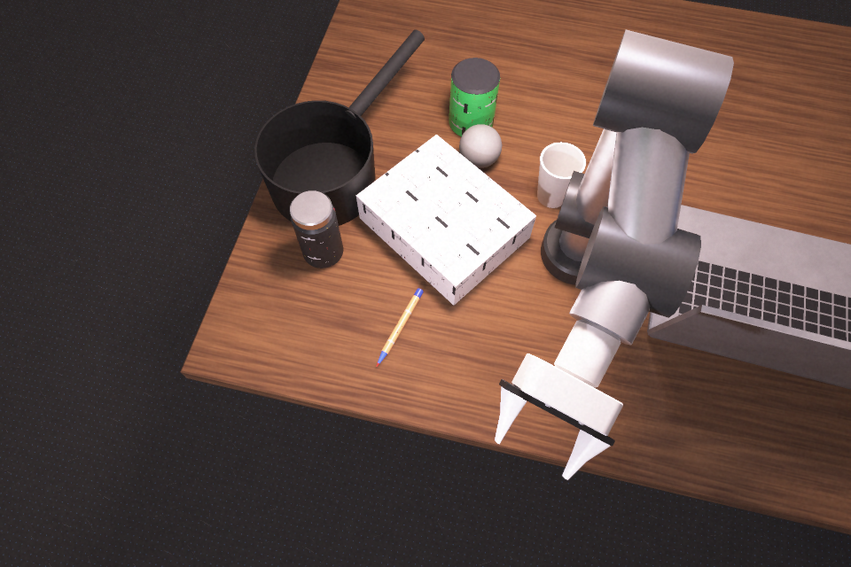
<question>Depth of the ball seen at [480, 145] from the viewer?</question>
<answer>951 mm</answer>
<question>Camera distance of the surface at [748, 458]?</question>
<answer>803 mm</answer>
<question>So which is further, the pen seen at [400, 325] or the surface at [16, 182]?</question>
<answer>the surface at [16, 182]</answer>
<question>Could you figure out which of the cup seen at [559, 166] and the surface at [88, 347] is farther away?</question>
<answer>the surface at [88, 347]</answer>
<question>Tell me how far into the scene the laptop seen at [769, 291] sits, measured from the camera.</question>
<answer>895 mm</answer>
